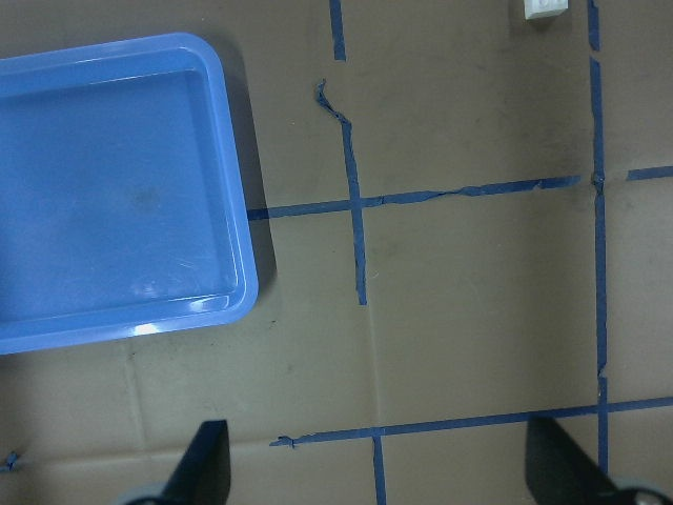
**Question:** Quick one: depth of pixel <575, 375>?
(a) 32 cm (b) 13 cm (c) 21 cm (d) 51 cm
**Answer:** d

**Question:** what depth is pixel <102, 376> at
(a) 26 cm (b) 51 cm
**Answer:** b

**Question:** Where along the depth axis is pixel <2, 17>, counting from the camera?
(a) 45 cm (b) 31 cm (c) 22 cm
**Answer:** a

